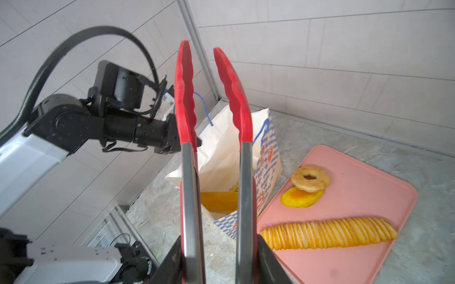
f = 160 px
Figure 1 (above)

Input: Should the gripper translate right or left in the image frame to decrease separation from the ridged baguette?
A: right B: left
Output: A
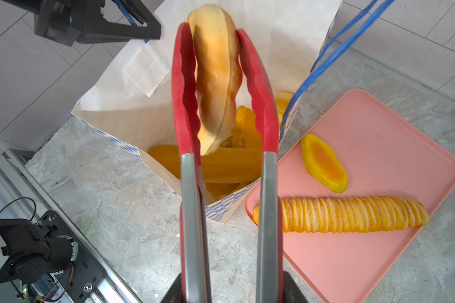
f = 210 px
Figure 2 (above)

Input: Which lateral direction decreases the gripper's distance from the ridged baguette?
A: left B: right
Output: B
